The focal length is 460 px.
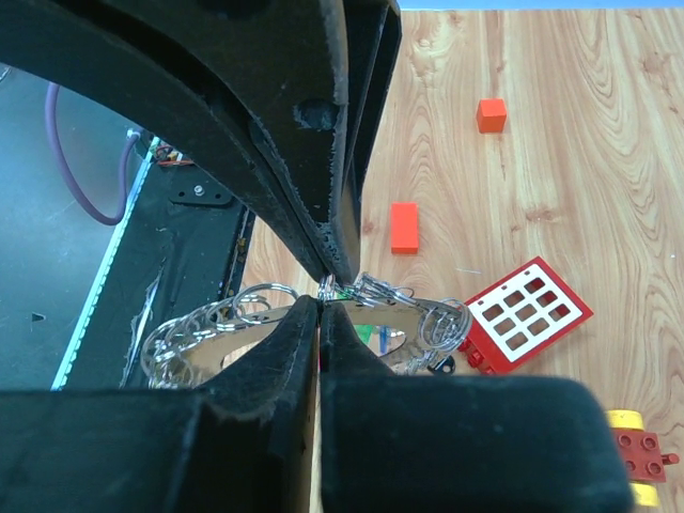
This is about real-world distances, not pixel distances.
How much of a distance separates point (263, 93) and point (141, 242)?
436mm

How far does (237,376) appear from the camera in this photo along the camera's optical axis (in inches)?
3.36

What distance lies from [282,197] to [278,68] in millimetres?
43

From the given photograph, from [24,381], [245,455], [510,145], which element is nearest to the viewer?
[245,455]

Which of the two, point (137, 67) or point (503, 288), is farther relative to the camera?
point (503, 288)

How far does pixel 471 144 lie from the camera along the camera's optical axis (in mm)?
496

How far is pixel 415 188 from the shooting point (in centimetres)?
47.4

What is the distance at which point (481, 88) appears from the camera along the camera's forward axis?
1.753 feet

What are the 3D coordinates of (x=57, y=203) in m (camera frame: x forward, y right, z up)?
(0.497, -0.312, 0.058)

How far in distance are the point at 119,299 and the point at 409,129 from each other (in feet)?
1.150

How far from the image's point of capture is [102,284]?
17.50 inches

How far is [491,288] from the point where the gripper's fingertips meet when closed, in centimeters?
26.7

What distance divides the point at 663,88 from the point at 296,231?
0.575 meters

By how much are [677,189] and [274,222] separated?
486 mm

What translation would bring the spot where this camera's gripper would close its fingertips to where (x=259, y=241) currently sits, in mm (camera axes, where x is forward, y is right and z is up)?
(309, -76, 33)

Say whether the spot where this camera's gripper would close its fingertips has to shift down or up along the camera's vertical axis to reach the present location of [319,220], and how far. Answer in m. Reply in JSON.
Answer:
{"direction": "up", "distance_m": 0.026}

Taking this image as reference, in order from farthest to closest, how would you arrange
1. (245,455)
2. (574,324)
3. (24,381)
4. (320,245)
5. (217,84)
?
(24,381) → (574,324) → (320,245) → (217,84) → (245,455)

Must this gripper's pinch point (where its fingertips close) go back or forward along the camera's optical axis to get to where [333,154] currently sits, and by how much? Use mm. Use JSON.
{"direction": "back", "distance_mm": 60}

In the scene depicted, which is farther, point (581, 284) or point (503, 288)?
point (581, 284)

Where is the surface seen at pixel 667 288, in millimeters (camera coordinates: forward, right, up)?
(404, 288, -28)

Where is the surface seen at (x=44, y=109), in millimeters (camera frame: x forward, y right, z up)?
(569, -375, 185)

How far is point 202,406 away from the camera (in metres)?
0.039

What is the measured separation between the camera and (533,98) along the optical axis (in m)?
0.521

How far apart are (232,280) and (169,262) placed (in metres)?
0.067

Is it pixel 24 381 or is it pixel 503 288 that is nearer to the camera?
pixel 503 288

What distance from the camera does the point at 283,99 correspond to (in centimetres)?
7.4

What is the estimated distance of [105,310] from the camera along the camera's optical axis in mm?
430
